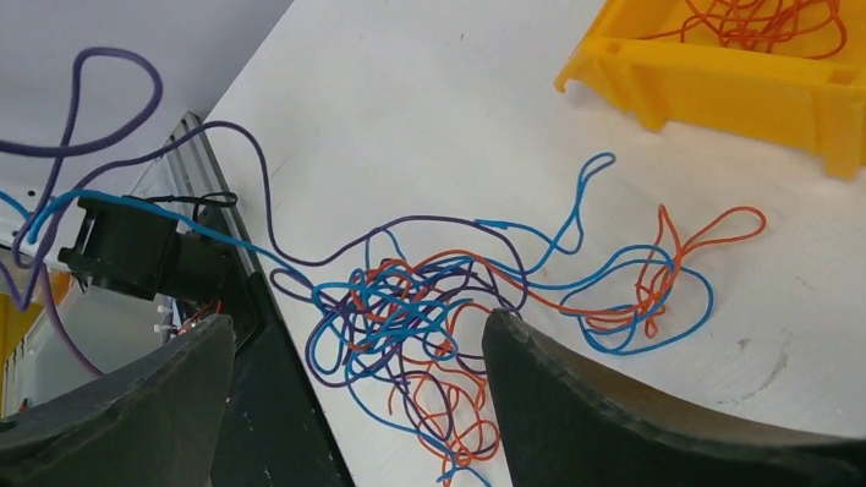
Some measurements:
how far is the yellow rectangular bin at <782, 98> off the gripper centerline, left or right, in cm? 16.9cm to the right
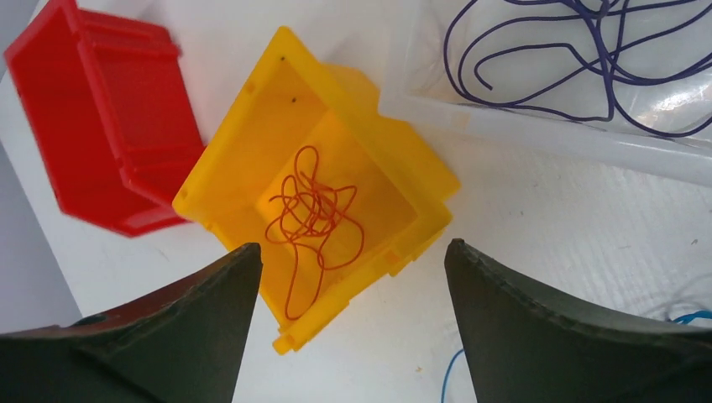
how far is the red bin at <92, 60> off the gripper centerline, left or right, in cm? 18.0cm to the left
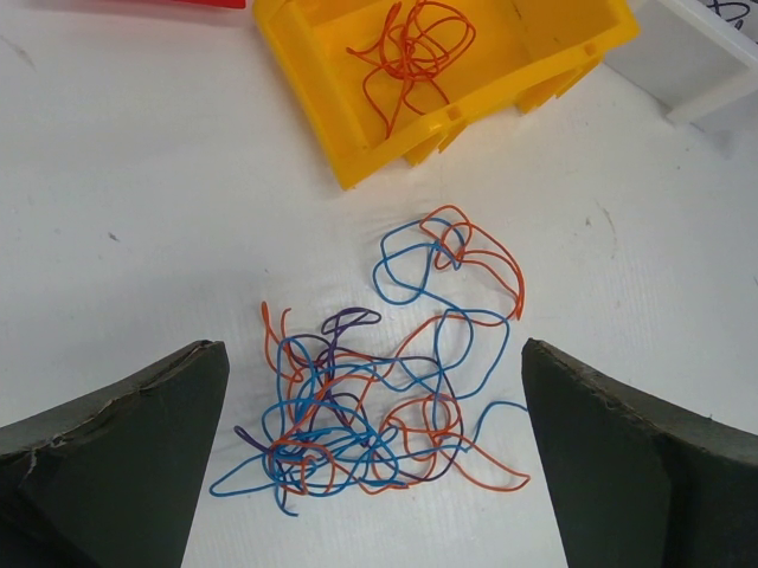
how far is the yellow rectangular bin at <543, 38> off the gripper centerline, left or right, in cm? 10.6cm to the right
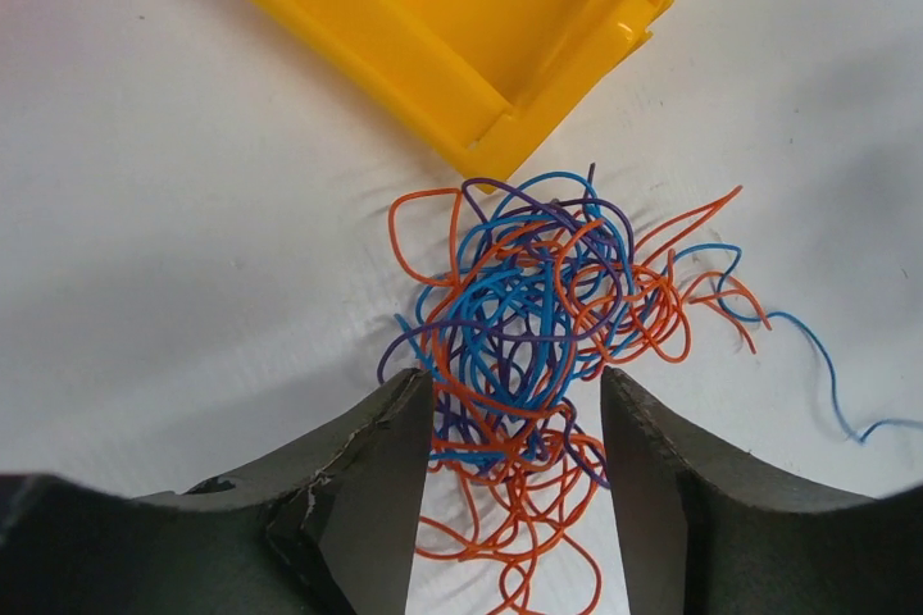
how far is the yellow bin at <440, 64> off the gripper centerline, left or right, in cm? 2.1cm to the left
